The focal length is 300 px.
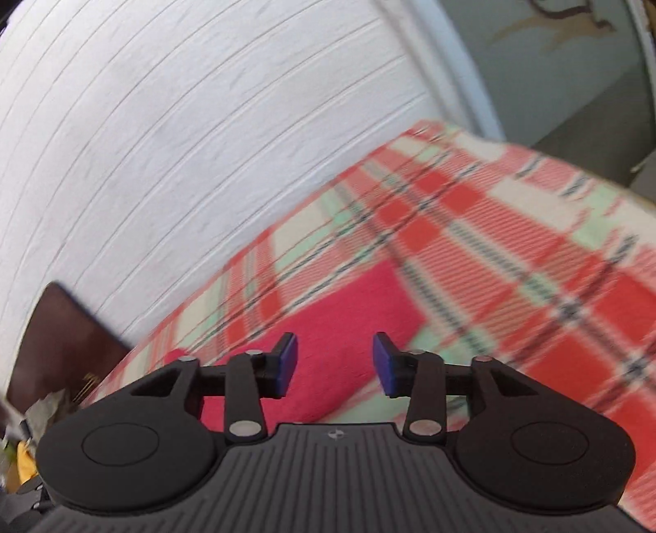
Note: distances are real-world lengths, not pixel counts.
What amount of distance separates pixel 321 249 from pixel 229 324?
13.6cm

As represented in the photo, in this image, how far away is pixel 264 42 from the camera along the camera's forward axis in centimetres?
36.9

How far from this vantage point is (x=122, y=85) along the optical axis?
0.34 m

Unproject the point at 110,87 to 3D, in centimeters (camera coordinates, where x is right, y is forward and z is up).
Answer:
(-36.9, 33.2, 28.9)

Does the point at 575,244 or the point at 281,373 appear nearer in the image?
the point at 281,373

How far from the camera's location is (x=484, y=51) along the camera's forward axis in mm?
408

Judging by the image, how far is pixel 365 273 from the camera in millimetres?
254

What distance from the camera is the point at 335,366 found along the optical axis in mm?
205

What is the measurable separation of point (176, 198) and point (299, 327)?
353 millimetres

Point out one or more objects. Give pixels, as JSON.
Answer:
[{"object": "dark brown headboard", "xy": [57, 340]}]

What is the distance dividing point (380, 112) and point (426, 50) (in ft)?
0.46

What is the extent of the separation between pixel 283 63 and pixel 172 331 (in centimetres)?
45.2

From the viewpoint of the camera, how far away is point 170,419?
0.179 ft

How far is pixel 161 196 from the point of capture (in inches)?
17.61

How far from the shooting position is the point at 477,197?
0.23 m

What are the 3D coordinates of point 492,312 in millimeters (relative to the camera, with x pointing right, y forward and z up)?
(90, 161, -28)

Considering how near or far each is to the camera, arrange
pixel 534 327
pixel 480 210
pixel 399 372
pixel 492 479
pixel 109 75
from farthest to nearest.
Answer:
pixel 109 75 → pixel 480 210 → pixel 534 327 → pixel 399 372 → pixel 492 479

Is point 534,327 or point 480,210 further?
point 480,210
